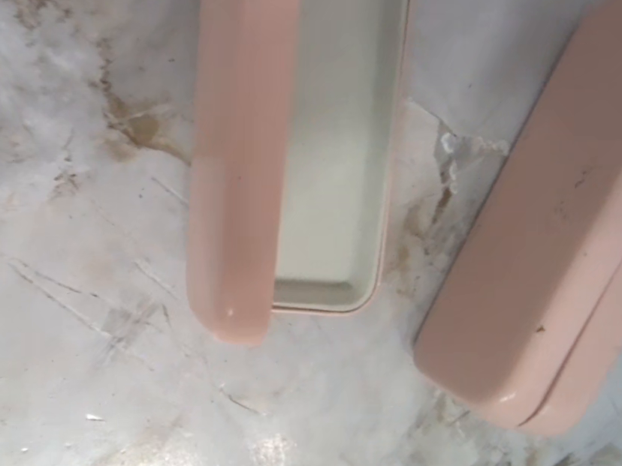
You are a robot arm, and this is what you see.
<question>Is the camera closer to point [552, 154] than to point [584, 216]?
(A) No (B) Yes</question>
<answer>A</answer>
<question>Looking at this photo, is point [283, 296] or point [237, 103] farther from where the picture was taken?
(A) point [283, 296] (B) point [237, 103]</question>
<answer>A</answer>
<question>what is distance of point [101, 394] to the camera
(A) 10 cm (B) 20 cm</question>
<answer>B</answer>
